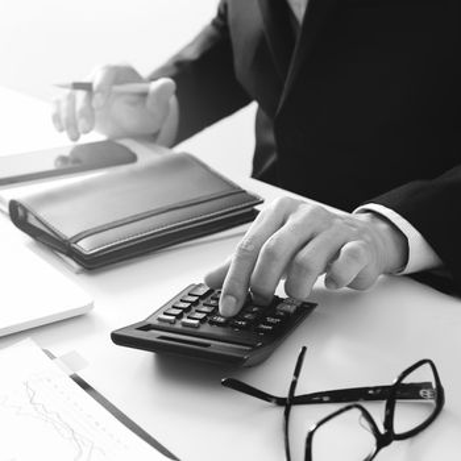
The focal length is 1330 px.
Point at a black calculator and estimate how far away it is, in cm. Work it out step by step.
Position in the image: (212, 328)
Endpoints: (112, 333), (312, 310)
Span in the image = √((312 − 112)² + (333 − 310)²) = 201 px
True span ≈ 14.9 cm
Distance = focal length × true span / span in the image = 1330 × 14.9 / 201 = 98.6 cm
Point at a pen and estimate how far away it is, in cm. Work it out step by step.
Position in the image: (113, 88)
Endpoints: (54, 84), (149, 87)
Span in the image = √((149 − 54)² + (87 − 84)²) = 95 px
True span ≈ 10.0 cm
Distance = focal length × true span / span in the image = 1330 × 10.0 / 95 = 140.0 cm
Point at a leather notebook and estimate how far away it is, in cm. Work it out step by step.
Position in the image: (133, 210)
Endpoints: (17, 225), (257, 196)
Span in the image = √((257 − 17)² + (225 − 196)²) = 242 px
True span ≈ 20.9 cm
Distance = focal length × true span / span in the image = 1330 × 20.9 / 242 = 114.9 cm
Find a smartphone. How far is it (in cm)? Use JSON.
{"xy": [52, 162], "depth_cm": 129.0}
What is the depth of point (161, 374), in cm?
96.6
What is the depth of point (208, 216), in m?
1.15
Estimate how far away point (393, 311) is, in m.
1.05
